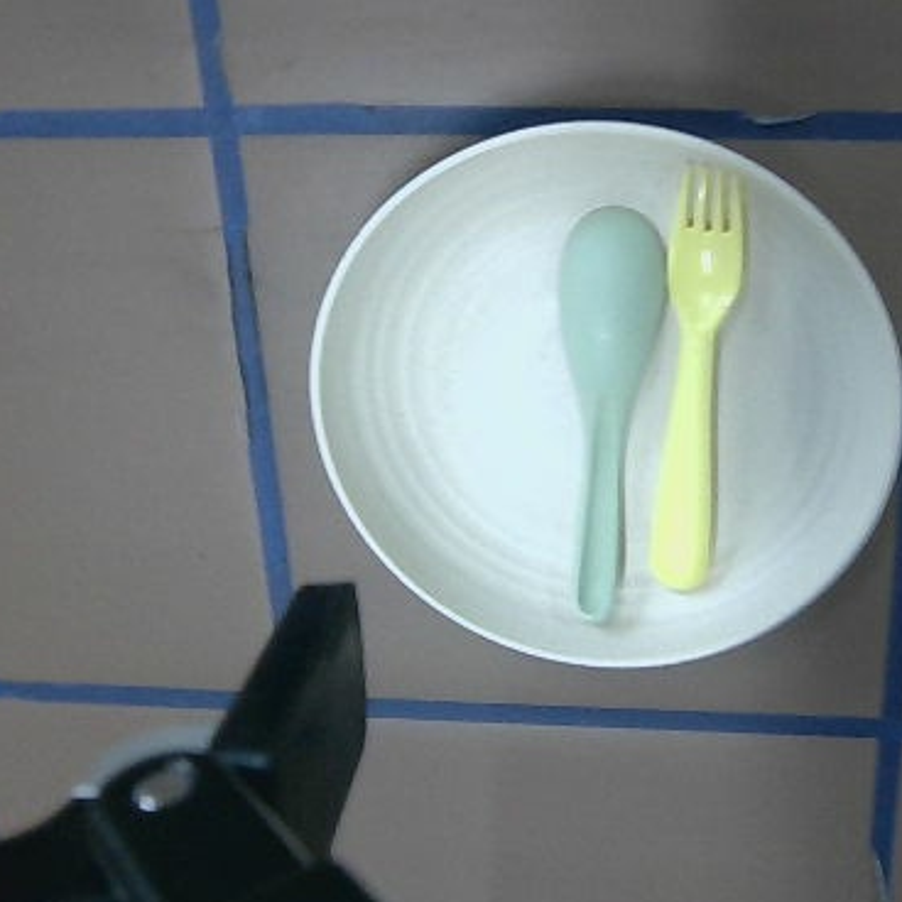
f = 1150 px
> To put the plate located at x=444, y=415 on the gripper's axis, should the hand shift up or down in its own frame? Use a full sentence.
To aim directly at the plate located at x=444, y=415, the end effector must shift, in its own frame, down.
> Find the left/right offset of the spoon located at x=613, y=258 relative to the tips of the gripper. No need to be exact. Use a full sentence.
Measured left/right from the fingertips, the spoon located at x=613, y=258 sits 2 centimeters to the left.
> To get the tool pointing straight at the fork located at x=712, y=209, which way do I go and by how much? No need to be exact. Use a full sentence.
Lining the jaws up with the fork located at x=712, y=209 requires a translation of 1 centimeter to the right and 3 centimeters up.
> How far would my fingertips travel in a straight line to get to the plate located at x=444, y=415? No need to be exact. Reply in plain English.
Distance from the fingertips to the plate located at x=444, y=415: 27 centimeters.
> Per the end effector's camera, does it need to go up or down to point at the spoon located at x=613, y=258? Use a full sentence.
Judging by the wrist camera, the tool tip reaches alignment with the spoon located at x=613, y=258 by moving up.
